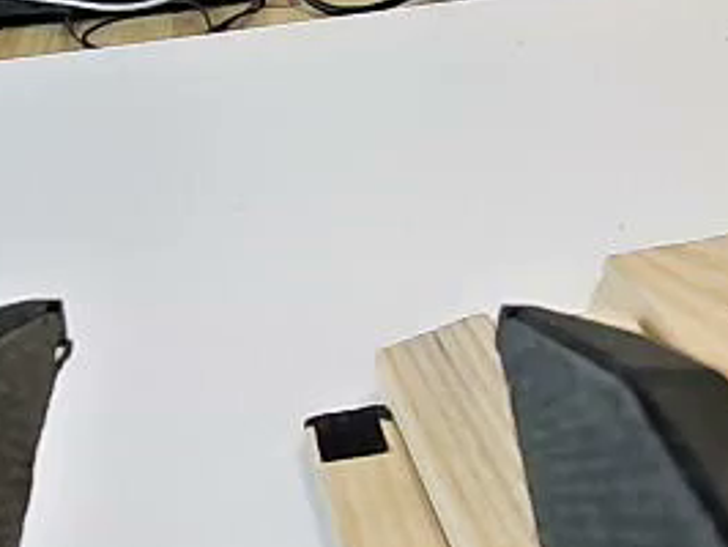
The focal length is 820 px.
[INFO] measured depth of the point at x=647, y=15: 48.4 cm
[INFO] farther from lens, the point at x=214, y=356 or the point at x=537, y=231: the point at x=537, y=231
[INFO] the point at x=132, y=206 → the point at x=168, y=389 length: 11.6 cm
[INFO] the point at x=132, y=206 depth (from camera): 33.4 cm
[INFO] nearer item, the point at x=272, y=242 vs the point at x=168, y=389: the point at x=168, y=389
